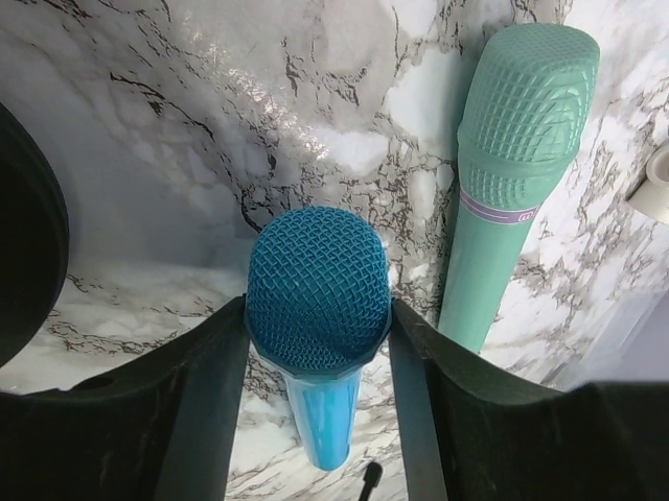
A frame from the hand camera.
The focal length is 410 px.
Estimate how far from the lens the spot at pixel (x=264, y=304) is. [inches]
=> 4.9 in.
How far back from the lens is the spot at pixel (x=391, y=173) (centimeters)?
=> 17.2 cm.
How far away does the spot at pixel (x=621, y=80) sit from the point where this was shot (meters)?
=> 0.224 m.
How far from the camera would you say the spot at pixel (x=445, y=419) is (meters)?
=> 0.072 m.
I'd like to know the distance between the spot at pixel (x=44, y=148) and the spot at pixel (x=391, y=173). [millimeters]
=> 119 mm.
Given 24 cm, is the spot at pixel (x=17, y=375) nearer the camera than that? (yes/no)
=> Yes.
